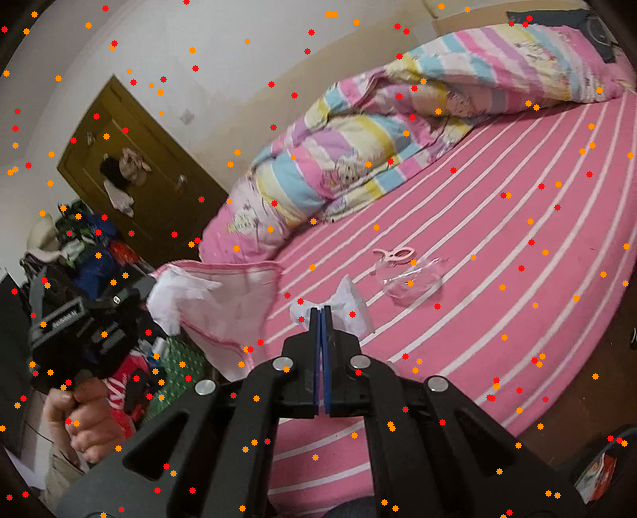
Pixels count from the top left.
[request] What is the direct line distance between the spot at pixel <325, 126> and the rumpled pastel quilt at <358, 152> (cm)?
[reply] 17.1 centimeters.
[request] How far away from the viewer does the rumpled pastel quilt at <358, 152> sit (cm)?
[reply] 62.9 centimeters.
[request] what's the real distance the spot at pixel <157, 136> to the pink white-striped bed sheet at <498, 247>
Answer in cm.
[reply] 192.1 centimeters.
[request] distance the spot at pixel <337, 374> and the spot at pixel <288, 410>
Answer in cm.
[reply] 2.2 centimeters.
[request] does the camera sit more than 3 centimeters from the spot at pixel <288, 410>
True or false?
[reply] True.
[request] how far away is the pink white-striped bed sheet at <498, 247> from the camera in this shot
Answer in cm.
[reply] 32.9 centimeters.
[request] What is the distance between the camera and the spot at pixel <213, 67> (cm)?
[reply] 120.0 centimeters.
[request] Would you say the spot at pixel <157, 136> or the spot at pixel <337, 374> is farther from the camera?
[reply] The spot at pixel <157, 136>.
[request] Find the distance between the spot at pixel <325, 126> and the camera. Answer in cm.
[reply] 70.3 centimeters.
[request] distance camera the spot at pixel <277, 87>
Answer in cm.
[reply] 141.1 centimeters.
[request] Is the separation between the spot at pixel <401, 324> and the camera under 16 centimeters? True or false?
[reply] False.
